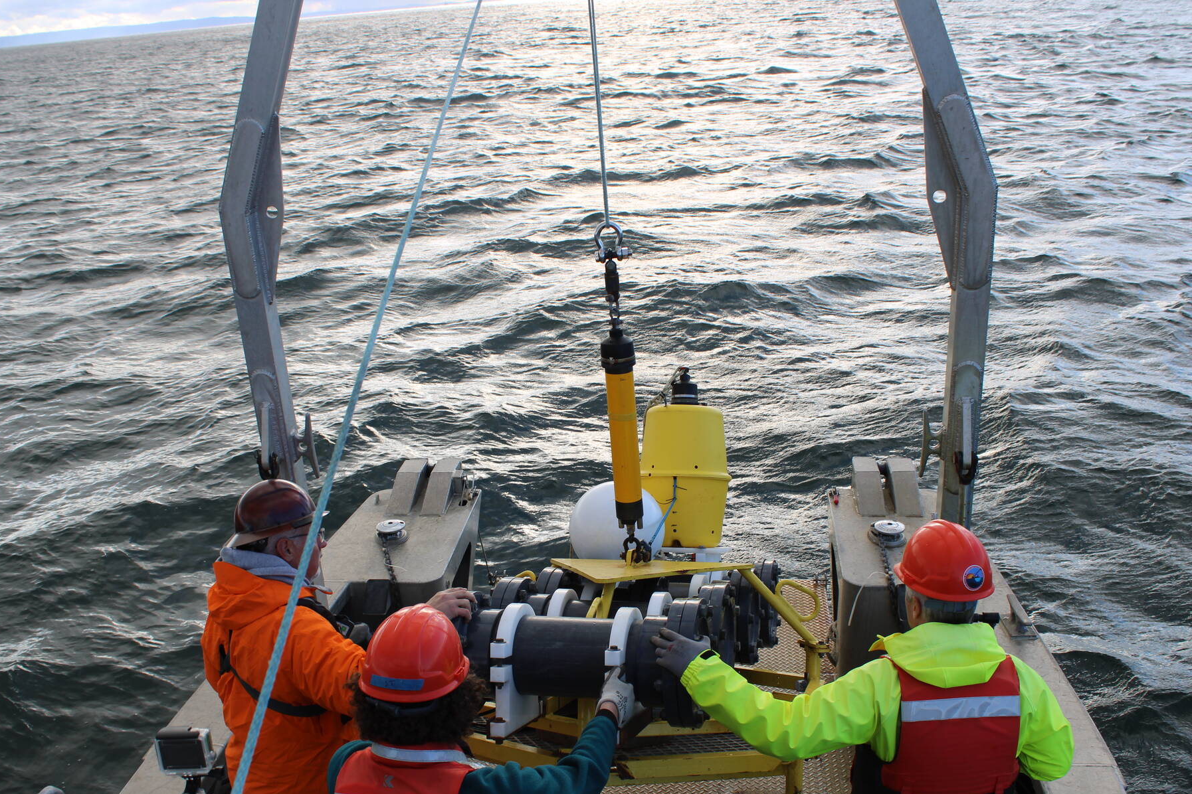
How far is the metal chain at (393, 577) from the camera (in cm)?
511.3
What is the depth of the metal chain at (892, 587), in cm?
460.2
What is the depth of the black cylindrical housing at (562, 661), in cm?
333.2
